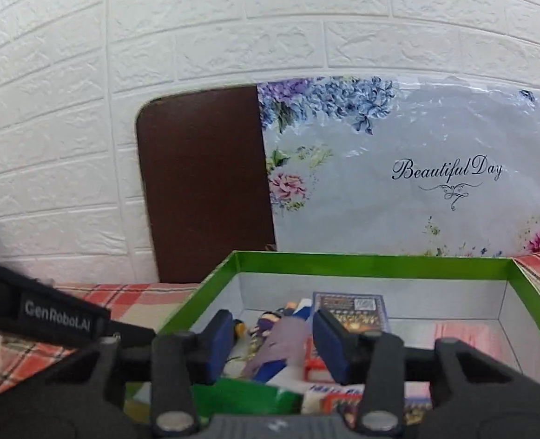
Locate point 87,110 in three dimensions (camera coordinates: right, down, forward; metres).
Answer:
(-0.258, -0.156, 0.423)

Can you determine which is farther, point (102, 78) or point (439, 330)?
point (102, 78)

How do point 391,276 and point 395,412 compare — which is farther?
point 391,276

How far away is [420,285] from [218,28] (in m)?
0.382

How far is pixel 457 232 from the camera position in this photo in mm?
419

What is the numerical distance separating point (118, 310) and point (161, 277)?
3.76 inches

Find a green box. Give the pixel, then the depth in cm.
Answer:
[371,261], 30.0 cm

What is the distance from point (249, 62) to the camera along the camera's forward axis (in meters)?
0.404

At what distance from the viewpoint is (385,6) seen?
1.232ft

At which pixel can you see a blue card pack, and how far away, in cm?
[350, 313], 24.0 cm

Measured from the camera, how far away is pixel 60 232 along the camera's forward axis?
18.51 inches

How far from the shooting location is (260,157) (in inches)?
16.10

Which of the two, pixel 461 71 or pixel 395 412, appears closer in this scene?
pixel 395 412

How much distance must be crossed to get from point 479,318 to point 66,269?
1.868 ft

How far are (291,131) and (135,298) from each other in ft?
0.923

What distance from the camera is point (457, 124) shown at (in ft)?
1.265

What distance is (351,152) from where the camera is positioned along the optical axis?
400 millimetres

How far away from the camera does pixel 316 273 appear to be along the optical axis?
316mm

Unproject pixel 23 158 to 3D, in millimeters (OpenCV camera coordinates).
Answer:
(-391, -102, 443)
